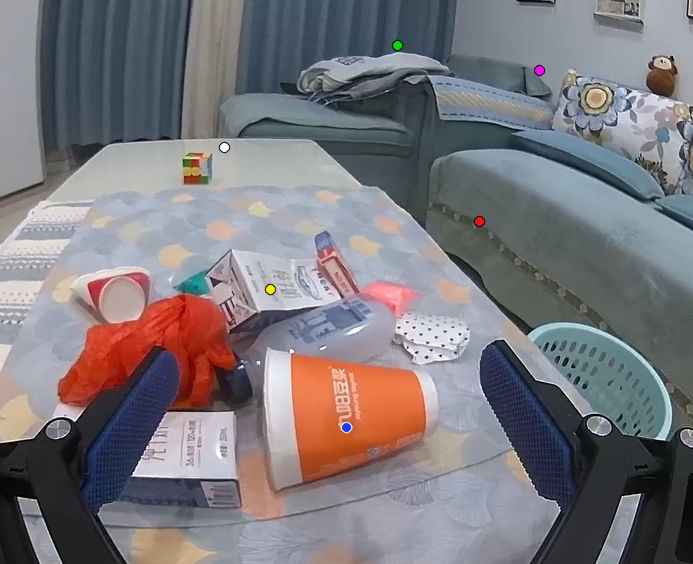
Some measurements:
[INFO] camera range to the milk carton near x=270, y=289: 286mm.
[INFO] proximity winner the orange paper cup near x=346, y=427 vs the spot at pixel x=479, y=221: The orange paper cup near x=346, y=427.
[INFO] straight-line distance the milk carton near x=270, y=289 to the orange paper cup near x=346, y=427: 120mm.
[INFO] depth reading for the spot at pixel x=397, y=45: 2192mm.
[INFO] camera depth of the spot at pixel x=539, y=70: 1684mm.
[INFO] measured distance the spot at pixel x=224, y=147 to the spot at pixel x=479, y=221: 828mm.
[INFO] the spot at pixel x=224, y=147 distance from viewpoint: 1001mm.
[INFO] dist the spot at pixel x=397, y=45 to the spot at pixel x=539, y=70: 1004mm.
